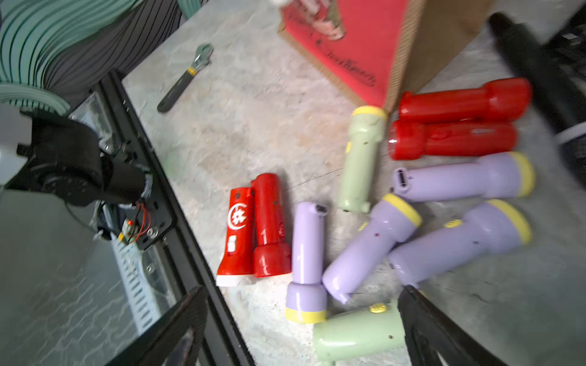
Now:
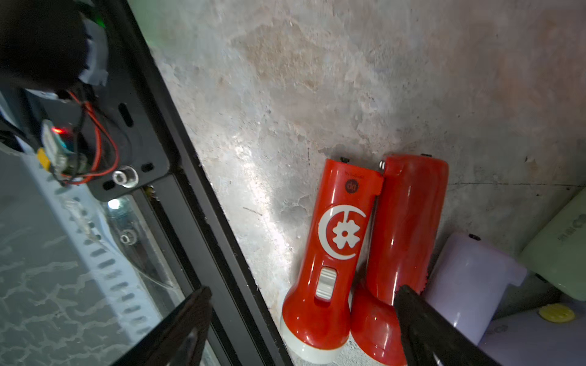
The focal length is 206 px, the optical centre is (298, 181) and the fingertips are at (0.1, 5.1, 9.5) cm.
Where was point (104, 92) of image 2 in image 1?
[149, 199]
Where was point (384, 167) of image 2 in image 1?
[251, 185]
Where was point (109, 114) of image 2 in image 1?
[149, 207]
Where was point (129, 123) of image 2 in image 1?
[157, 208]
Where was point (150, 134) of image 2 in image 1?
[165, 211]
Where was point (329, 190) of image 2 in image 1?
[230, 201]
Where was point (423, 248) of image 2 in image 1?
[271, 211]
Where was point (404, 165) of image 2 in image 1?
[257, 180]
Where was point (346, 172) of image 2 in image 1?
[235, 191]
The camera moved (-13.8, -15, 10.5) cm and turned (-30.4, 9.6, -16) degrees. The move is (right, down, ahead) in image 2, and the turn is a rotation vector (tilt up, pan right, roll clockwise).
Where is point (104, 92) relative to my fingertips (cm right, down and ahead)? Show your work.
Same point in image 1: (149, 199)
Lens distortion: small, but non-square pixels can throw off triangulation
Depth ≈ 13.9 cm
Right of the camera ≈ -13.1 cm
Down from the camera ≈ -5.6 cm
From the fingertips = (right, down, depth) − fingertips = (-13.1, -5.6, 13.9) − (0.1, 5.1, 9.5) = (-13.2, -10.7, 4.4) cm
Between the fingers? no
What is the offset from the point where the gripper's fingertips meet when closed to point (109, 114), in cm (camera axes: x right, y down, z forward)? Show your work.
Same point in image 1: (149, 207)
Lens distortion: small, but non-square pixels can throw off triangulation
Depth ≈ 14.2 cm
Right of the camera ≈ -13.1 cm
Down from the camera ≈ -4.3 cm
From the fingertips = (right, down, depth) − fingertips = (-13.1, -4.3, 14.2) − (0.1, 5.1, 9.5) = (-13.2, -9.4, 4.7) cm
Between the fingers? no
